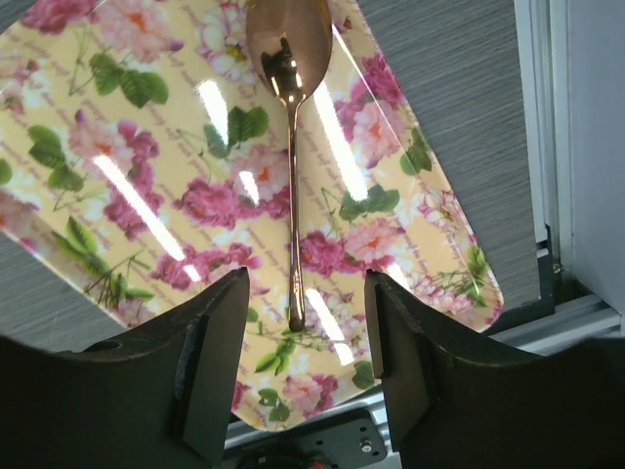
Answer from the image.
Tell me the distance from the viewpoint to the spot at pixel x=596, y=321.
30.8 cm.

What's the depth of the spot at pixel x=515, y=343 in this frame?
31.7 cm.

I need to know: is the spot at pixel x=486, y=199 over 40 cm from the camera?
No.

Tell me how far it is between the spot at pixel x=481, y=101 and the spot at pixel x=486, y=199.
6.2 cm.

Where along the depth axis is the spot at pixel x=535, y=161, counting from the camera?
24.5 cm.

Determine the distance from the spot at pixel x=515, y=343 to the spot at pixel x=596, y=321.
6.6 cm.

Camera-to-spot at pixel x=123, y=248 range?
23.0 cm.

